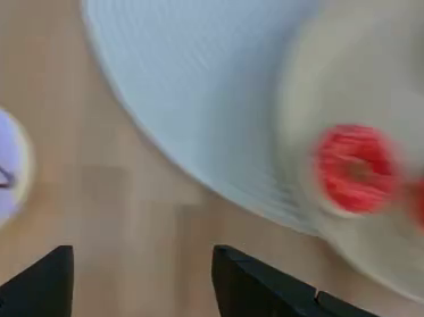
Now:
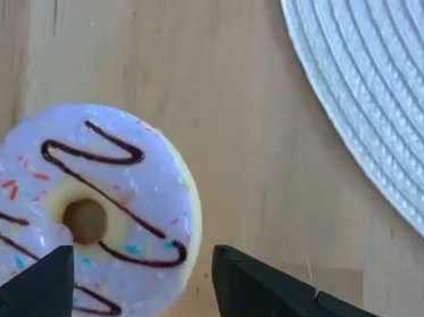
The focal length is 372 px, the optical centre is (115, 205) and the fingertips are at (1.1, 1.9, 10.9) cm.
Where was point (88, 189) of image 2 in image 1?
out of view
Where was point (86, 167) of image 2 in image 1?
out of view
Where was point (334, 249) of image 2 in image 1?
[110, 158]
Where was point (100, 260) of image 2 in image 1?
out of view
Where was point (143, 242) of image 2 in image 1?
out of view
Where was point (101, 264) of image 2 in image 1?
out of view
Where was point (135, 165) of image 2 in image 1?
out of view
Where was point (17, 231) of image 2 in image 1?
out of view
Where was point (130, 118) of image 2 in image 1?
out of view
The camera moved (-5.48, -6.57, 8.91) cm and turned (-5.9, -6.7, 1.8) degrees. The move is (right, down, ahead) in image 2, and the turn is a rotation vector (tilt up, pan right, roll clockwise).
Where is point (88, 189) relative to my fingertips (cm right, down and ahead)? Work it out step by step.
Match in image 1: out of view, so can't triangulate
Depth ≈ 12.2 cm
Right of the camera = (x - centre x) × depth / focal length = (88 - 115) × 12.2 / 372 = -0.9 cm
Down from the camera = (y - centre y) × depth / focal length = (189 - 205) × 12.2 / 372 = -0.5 cm
From the fingertips = (right, down, depth) - fingertips = (-0.9, -0.5, 12.2) - (1.1, 1.9, 10.9) = (-2.0, -2.4, 1.3) cm
If I closed now, would that point be between the fingertips? no
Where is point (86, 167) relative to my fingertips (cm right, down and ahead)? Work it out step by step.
Match in image 1: out of view, so can't triangulate
Depth ≈ 12.1 cm
Right of the camera = (x - centre x) × depth / focal length = (86 - 115) × 12.1 / 372 = -0.9 cm
Down from the camera = (y - centre y) × depth / focal length = (167 - 205) × 12.1 / 372 = -1.2 cm
From the fingertips = (right, down, depth) - fingertips = (-0.9, -1.2, 12.1) - (1.1, 1.9, 10.9) = (-2.0, -3.1, 1.2) cm
If I closed now, would that point be between the fingertips? no
